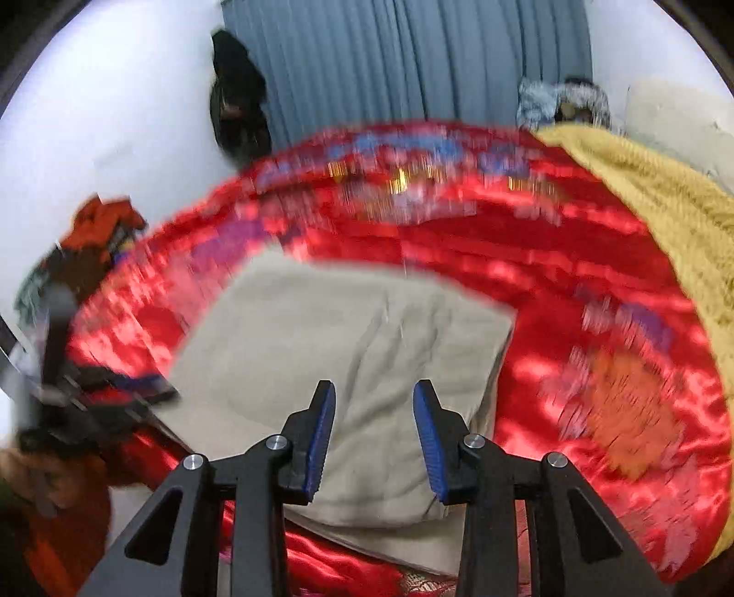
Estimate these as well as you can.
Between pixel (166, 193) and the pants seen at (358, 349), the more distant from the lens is pixel (166, 193).
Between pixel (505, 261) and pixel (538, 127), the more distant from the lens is pixel (538, 127).
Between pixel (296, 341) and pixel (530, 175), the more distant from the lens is pixel (530, 175).
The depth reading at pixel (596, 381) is 0.178 m.
